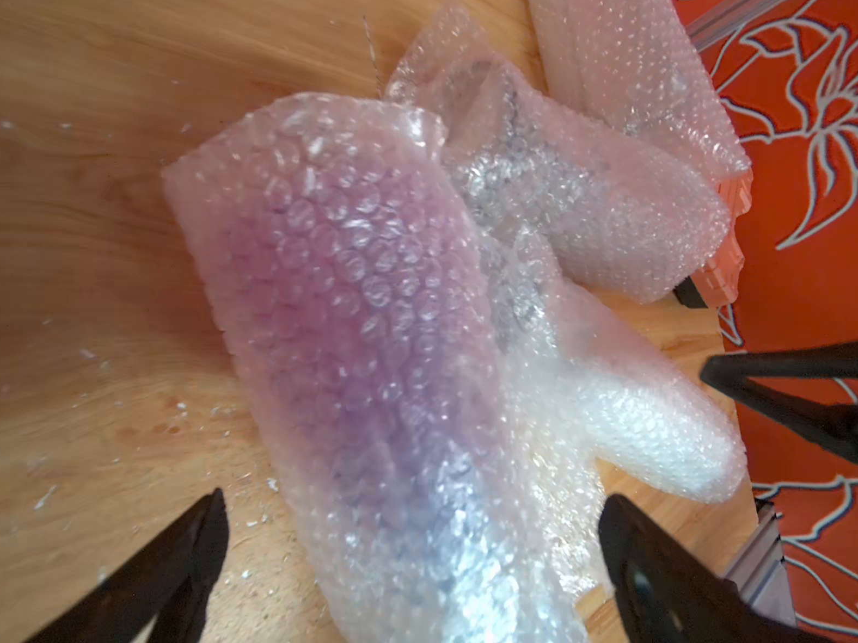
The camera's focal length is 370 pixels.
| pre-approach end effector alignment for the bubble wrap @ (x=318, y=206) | 3.2 centimetres left and 6.2 centimetres up |
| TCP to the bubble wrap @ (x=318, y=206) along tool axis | 5.7 centimetres |
